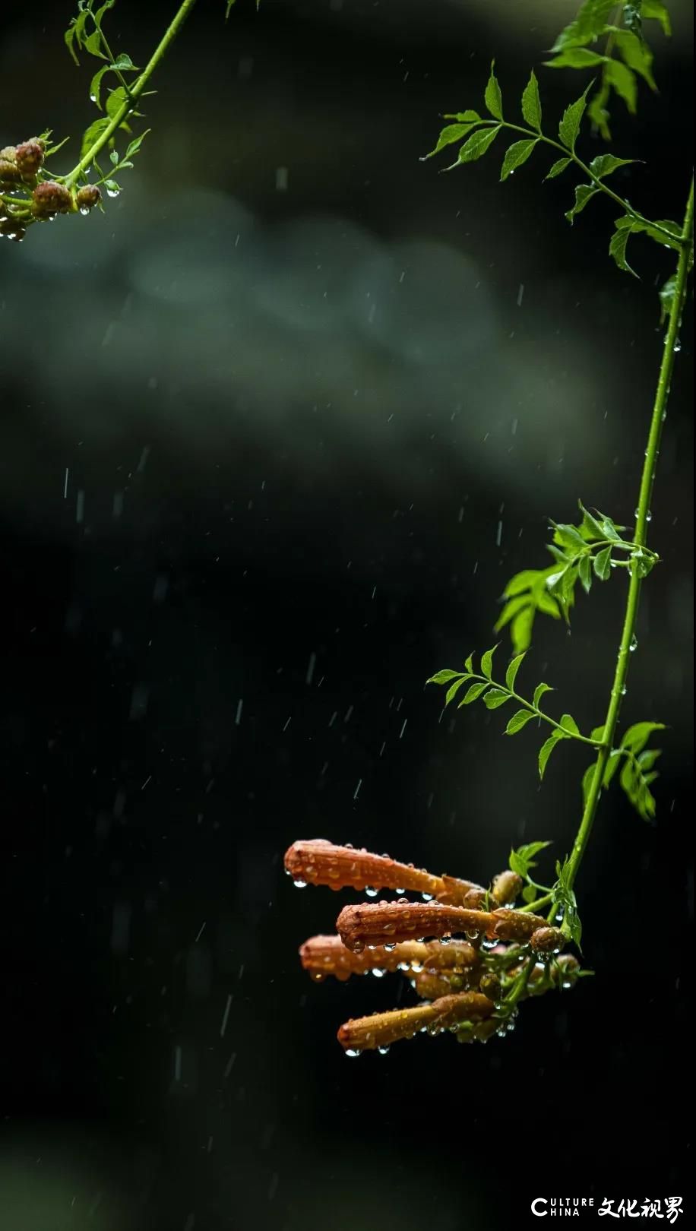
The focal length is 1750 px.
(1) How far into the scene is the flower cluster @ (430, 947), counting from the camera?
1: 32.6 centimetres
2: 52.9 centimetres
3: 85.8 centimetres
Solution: 2: 52.9 centimetres
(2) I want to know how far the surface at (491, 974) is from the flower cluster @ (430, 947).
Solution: 2.0 centimetres.
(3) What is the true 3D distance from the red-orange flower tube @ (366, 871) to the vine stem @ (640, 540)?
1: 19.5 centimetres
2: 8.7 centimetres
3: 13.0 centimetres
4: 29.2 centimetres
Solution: 3: 13.0 centimetres
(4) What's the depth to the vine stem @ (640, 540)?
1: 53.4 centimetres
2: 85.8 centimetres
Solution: 1: 53.4 centimetres
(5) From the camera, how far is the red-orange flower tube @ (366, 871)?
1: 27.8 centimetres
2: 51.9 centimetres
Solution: 2: 51.9 centimetres
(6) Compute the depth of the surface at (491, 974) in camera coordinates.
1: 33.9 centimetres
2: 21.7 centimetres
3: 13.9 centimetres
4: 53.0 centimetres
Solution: 4: 53.0 centimetres
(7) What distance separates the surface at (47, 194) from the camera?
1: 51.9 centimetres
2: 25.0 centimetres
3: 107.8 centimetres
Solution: 1: 51.9 centimetres
